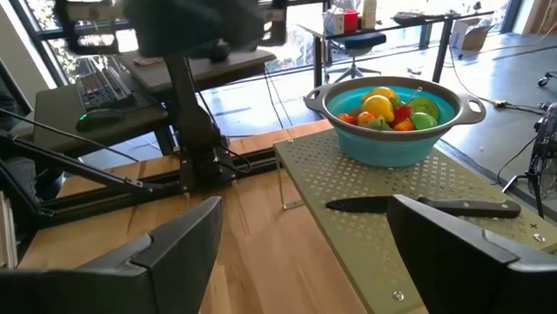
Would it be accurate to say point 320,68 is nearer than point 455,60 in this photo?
Yes

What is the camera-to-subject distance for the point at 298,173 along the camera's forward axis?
0.419m

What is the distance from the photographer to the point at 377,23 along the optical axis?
7.341 feet

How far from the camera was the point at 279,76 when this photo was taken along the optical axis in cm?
369.9

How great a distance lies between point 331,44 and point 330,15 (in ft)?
3.699

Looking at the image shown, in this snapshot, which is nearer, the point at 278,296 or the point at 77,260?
the point at 278,296

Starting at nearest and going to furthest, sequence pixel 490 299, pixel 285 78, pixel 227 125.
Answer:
pixel 490 299
pixel 227 125
pixel 285 78

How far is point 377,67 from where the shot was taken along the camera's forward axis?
344.7 cm

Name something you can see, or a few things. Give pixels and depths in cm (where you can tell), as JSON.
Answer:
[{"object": "black-handled knife", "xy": [477, 208], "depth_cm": 32.0}, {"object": "blue bowl", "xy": [392, 122]}]

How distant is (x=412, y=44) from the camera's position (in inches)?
147.62

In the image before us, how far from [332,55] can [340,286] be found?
3423mm

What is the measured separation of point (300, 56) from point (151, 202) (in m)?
3.160

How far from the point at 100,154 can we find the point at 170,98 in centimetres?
25.7

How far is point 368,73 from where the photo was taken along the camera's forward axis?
10.901ft

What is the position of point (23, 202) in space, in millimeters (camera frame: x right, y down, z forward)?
(-501, 89, 535)

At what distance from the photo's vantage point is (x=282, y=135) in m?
0.811

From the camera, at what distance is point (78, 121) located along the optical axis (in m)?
0.790

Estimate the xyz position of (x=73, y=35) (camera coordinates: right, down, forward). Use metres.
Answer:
(-0.143, -0.082, 0.189)
